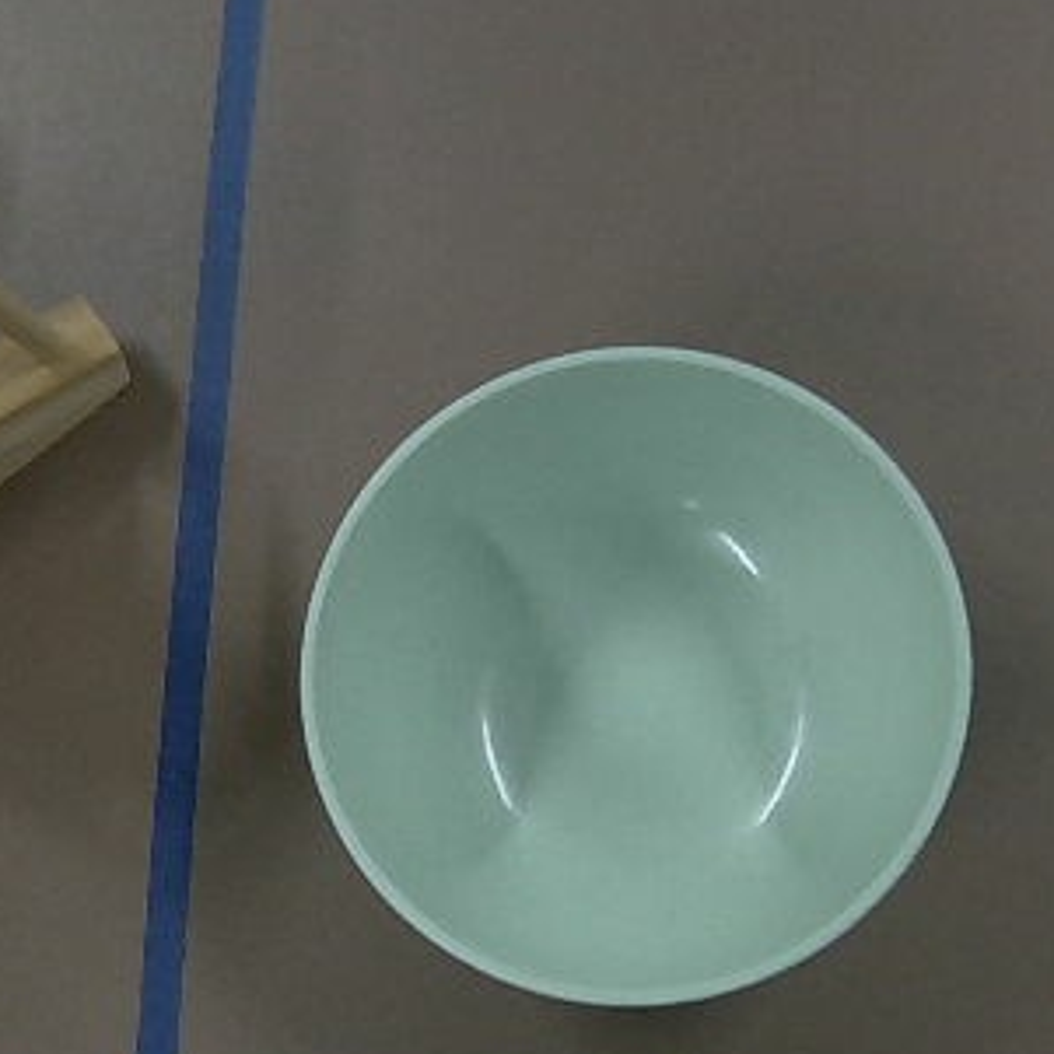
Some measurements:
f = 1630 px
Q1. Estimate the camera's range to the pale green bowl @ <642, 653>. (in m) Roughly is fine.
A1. 0.37

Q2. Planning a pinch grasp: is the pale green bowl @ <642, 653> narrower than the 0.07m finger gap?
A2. no

